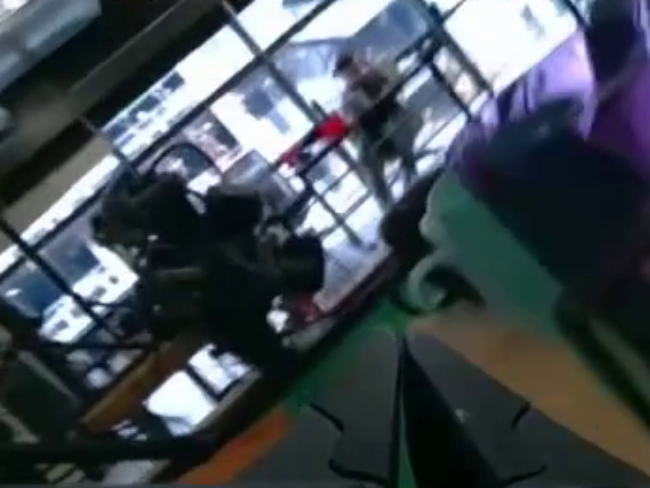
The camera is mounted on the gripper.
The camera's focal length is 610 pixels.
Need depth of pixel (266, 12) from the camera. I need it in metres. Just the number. 3.28
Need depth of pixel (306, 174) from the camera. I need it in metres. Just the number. 3.26
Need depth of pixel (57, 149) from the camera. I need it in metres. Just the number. 3.28
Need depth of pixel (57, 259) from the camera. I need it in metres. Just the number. 3.23
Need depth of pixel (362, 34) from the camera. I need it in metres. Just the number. 3.25
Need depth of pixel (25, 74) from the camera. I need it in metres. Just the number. 3.25
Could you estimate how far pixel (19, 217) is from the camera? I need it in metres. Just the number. 3.27
